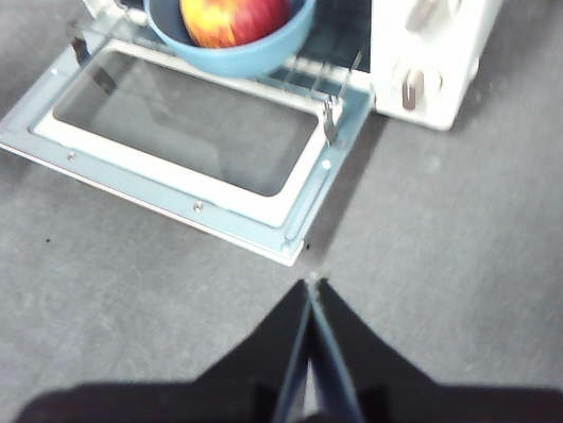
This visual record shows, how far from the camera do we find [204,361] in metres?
0.361

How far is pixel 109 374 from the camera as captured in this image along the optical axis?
367 mm

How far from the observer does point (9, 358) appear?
1.255 ft

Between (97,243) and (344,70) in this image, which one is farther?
(97,243)

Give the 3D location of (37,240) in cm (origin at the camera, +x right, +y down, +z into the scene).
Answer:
(-20.7, 2.5, 42.7)

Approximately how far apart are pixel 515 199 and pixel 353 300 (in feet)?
0.515

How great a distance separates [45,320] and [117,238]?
3.20 inches

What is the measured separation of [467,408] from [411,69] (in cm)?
31.7

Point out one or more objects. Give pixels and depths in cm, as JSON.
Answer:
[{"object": "blue bowl", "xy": [285, 34], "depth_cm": 30.9}, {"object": "door", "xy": [178, 148], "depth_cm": 45.2}]

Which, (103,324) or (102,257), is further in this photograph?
(102,257)

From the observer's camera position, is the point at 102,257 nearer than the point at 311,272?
No

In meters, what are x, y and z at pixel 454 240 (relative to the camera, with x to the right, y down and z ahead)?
(0.136, 0.023, 0.372)

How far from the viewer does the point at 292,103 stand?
0.413 meters

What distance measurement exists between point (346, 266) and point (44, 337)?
0.240 meters

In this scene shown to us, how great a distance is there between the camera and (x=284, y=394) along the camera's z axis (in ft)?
0.270

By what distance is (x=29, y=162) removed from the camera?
0.468 meters

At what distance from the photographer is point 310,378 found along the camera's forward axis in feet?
1.036

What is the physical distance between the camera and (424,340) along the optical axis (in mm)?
343
